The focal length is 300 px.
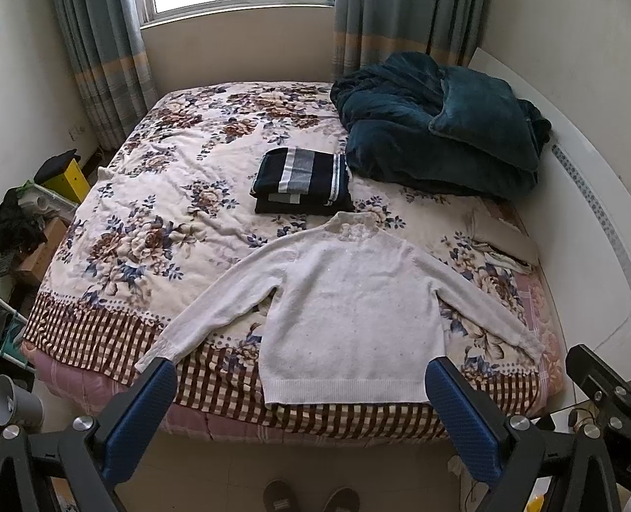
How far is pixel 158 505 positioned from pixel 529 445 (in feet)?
3.38

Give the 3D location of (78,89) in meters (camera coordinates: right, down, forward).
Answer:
(-1.396, -1.031, 1.186)

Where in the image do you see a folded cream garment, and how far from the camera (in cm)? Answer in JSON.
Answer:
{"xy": [501, 237], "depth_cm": 70.7}

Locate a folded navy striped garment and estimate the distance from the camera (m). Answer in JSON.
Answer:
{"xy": [300, 179], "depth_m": 0.703}

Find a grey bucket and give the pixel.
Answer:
(11, 406)

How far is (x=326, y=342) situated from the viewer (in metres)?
0.52

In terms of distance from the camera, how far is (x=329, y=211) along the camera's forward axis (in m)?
0.71

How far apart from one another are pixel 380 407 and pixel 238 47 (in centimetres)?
154.9

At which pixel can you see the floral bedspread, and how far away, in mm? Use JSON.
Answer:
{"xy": [180, 213], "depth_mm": 695}

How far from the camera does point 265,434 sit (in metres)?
0.47

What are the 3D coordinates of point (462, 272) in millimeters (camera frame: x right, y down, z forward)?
(343, 35, 648)

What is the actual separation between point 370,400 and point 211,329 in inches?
12.07

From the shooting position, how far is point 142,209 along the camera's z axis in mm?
706

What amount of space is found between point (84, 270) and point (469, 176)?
3.328 ft

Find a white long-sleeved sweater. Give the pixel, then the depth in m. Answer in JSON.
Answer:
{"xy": [349, 310], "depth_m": 0.561}

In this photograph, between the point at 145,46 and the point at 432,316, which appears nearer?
the point at 432,316

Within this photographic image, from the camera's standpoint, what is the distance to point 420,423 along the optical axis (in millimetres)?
456

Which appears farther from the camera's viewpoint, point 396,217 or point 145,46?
point 145,46

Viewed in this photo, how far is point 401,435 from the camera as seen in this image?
1.513 feet

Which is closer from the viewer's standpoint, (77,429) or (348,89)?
(77,429)

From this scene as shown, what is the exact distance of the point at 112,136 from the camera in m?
1.45

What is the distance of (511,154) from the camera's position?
0.62 m

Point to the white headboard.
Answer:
(601, 232)
